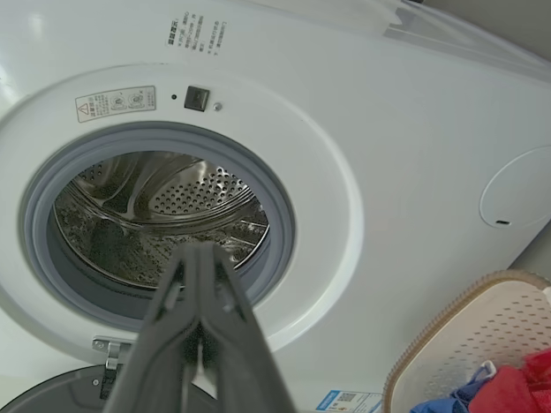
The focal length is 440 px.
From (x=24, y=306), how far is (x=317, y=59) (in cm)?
49.4

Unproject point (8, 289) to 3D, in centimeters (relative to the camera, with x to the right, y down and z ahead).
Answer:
(-35.9, 11.0, 53.0)

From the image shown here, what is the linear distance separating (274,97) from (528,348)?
1.445ft

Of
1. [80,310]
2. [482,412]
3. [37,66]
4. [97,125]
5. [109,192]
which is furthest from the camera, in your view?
[109,192]

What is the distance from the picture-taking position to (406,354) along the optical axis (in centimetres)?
58.5

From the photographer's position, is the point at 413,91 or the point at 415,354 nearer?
the point at 413,91

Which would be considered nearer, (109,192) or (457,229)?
(457,229)

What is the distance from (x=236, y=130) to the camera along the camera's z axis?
46.1cm

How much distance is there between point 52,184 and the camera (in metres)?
0.448

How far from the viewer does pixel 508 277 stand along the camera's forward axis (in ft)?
1.559

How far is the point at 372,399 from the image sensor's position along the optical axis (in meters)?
0.784

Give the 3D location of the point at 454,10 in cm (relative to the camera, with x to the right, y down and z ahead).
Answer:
(32.4, -36.4, 89.7)

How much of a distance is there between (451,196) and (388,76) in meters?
0.175

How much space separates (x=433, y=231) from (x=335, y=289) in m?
0.140

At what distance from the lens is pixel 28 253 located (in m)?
0.503

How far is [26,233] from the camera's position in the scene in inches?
19.01

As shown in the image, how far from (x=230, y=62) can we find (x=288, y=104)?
7.4cm

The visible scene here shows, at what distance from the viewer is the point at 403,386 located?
1.984 ft

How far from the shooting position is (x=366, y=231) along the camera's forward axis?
0.543 metres

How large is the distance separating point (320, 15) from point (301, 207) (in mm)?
212

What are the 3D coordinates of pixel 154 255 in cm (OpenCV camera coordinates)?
(-25.9, 10.4, 90.4)

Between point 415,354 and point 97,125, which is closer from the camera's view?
point 97,125

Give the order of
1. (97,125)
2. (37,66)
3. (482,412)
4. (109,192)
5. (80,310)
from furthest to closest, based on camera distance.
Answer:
(109,192) > (80,310) > (482,412) > (97,125) > (37,66)
